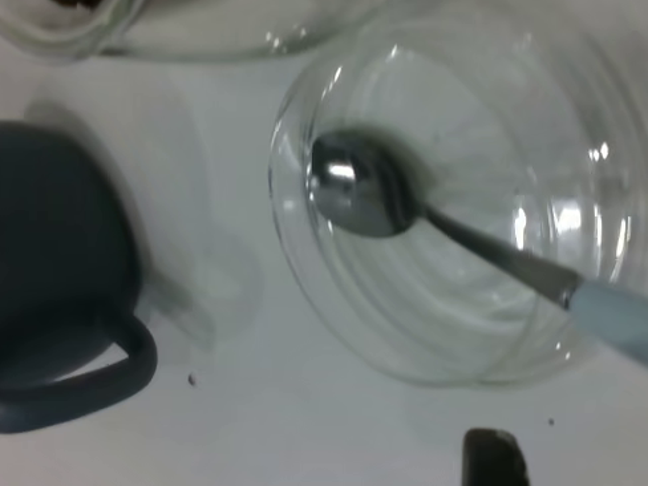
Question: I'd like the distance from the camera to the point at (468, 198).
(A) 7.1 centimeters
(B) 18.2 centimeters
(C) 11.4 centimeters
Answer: (B)

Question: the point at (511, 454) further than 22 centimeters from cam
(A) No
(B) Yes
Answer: (A)

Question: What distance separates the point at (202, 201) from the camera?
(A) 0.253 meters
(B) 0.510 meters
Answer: (A)

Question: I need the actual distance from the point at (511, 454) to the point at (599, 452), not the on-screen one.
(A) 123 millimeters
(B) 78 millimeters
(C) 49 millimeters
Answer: (B)

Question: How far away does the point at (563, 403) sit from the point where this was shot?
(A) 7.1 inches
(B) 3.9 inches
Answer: (A)

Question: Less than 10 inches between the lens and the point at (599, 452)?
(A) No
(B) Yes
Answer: (B)

